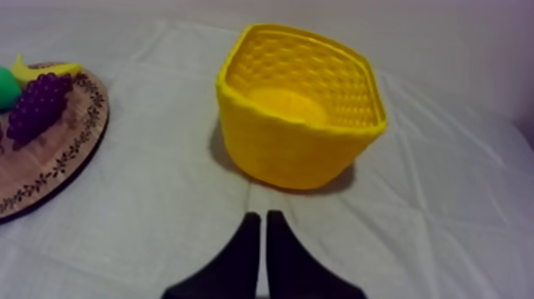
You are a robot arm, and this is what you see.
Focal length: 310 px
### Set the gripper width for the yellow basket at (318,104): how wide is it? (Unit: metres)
around 0.161 metres

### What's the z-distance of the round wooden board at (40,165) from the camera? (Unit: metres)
around 0.277 metres

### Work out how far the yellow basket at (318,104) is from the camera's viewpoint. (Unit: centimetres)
around 47.5 centimetres

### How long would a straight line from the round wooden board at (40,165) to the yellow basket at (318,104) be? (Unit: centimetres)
around 39.9 centimetres

